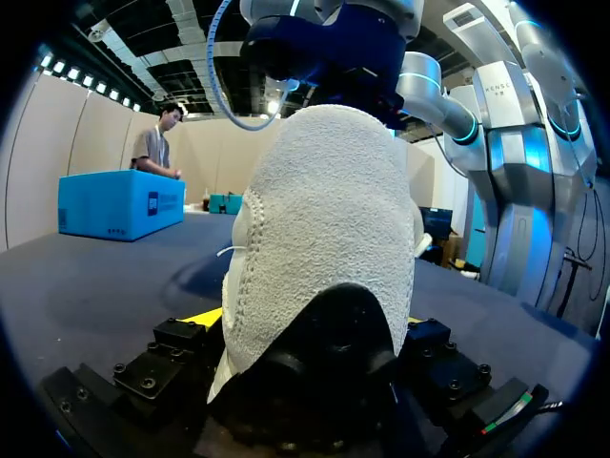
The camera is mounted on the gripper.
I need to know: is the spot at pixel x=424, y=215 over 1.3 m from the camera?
Yes

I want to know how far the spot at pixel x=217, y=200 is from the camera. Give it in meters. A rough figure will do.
1.6

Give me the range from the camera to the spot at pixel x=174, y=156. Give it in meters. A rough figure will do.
2.2

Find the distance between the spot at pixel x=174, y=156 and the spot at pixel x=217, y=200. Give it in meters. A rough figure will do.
1.4

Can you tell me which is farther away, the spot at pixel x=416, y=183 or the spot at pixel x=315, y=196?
spot at pixel x=416, y=183

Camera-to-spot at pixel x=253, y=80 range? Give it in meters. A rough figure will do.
4.1

